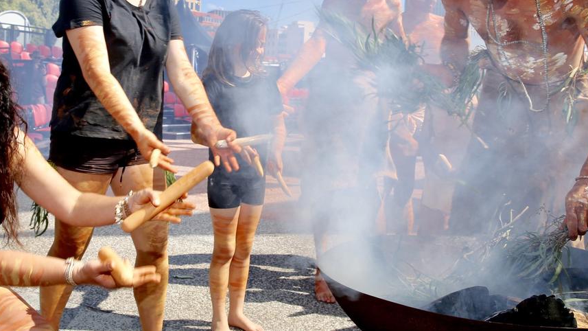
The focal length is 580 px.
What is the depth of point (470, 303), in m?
1.913
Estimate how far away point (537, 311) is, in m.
1.681
